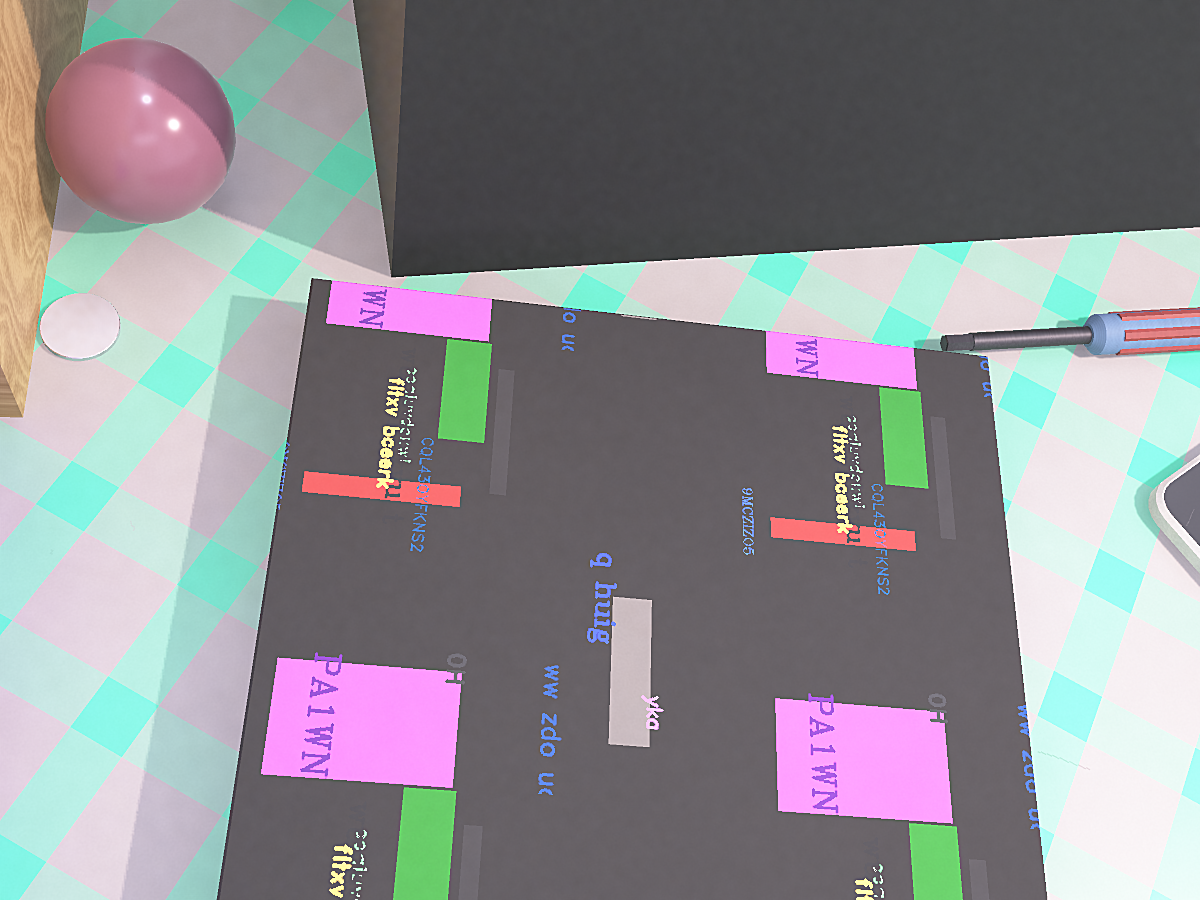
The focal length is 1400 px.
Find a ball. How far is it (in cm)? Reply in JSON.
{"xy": [140, 130], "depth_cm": 41.2}
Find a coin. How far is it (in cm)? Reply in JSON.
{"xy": [80, 327], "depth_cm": 43.4}
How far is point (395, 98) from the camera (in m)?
0.40
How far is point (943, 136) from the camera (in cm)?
44.8
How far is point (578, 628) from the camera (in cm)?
39.0
